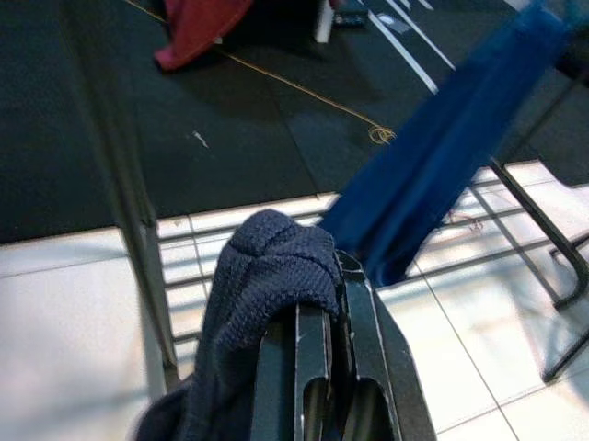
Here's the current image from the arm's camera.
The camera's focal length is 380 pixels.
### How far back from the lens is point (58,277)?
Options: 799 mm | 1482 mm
799 mm

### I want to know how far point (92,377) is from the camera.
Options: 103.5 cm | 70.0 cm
70.0 cm

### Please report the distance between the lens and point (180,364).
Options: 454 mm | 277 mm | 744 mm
744 mm

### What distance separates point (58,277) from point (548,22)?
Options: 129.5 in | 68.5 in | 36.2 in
36.2 in

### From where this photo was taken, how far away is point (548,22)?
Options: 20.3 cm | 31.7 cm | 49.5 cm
31.7 cm

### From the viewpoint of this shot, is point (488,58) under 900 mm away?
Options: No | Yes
Yes

